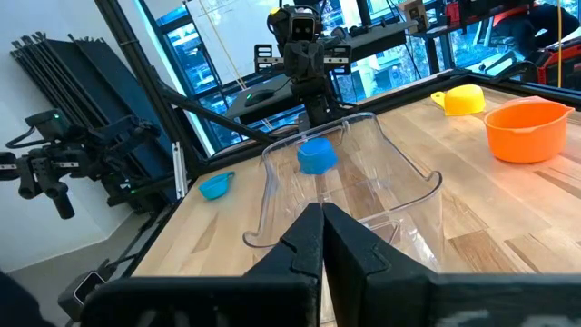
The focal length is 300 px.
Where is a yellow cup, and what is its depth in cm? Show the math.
Position in the image: (463, 103)
Endpoints: (455, 87), (461, 115)
Size in pixels = √((461 - 455)² + (115 - 87)²) = 29 px
Physical size ≈ 5.6 cm
Depth = focal length · physical size / size in pixels = 300 · 5.6 / 29 = 57.9 cm
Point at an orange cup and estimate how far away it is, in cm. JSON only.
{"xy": [523, 135], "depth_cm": 34.7}
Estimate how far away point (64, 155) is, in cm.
76.0
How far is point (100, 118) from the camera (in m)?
2.511
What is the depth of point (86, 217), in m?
2.707
